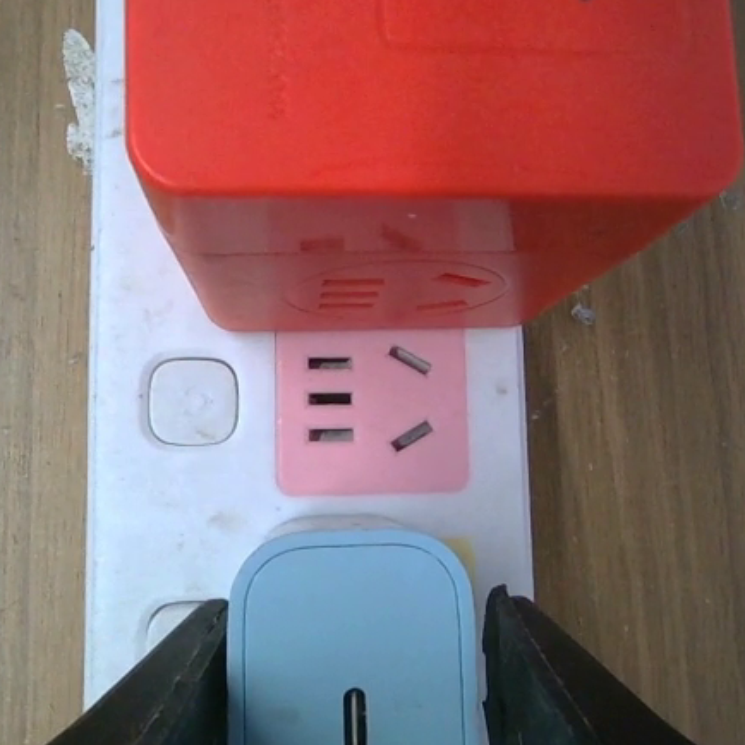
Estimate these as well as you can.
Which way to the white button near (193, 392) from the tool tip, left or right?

Left.

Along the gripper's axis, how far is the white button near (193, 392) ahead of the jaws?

3.3 cm.

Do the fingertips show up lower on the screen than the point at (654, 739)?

No.

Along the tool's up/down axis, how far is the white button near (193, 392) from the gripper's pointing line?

Up 2.3 cm.

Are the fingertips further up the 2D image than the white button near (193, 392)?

No.

